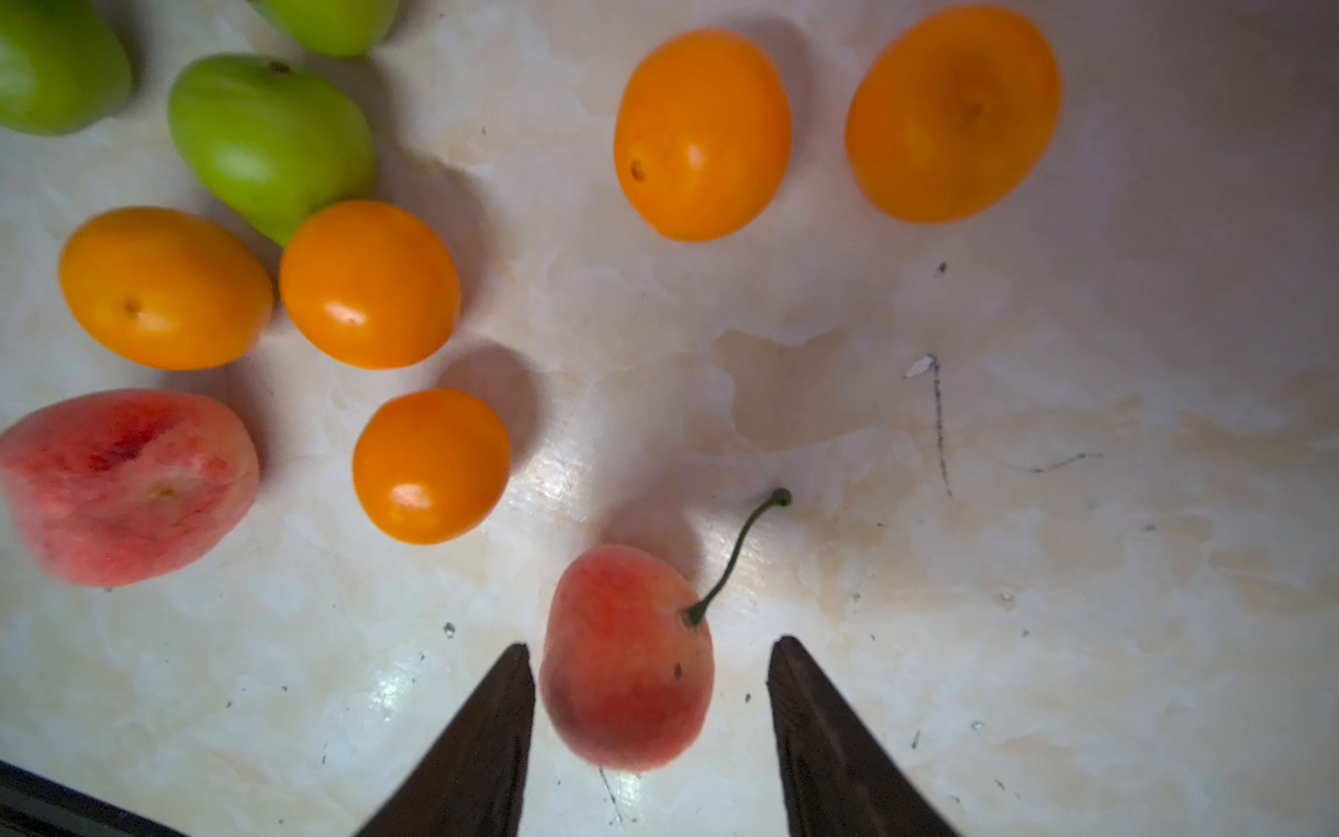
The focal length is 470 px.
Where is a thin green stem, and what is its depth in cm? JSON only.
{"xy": [694, 614], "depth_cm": 10.4}
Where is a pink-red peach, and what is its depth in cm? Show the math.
Position in the image: (127, 469)
Edges: (107, 392), (155, 576)
Span in the image = sqrt((155 - 107)^2 + (576 - 392)^2) = 190 px
Physical span: about 3.9 cm
Distance from the camera = focal length * physical span / span in the image = 470 * 3.9 / 190 = 9.6 cm
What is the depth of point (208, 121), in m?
0.082
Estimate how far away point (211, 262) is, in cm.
9.6
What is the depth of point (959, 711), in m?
0.133
